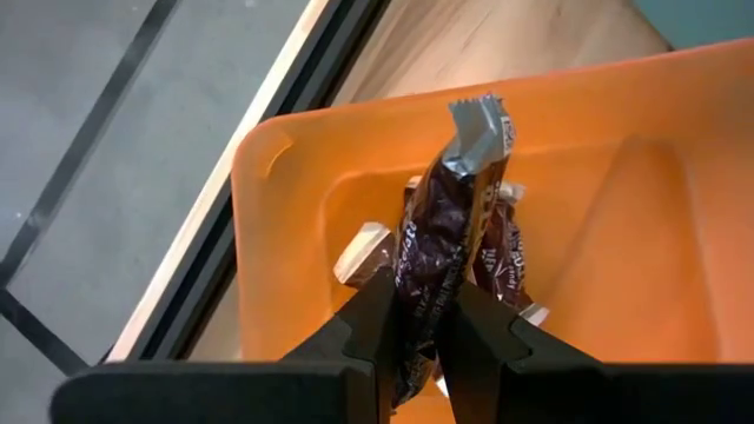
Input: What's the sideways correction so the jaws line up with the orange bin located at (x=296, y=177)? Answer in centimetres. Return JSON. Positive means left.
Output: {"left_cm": 4.7}
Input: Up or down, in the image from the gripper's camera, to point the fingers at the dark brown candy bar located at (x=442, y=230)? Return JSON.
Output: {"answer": "up"}
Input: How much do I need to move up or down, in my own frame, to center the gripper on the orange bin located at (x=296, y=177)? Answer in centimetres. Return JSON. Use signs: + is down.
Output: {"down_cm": -1.4}
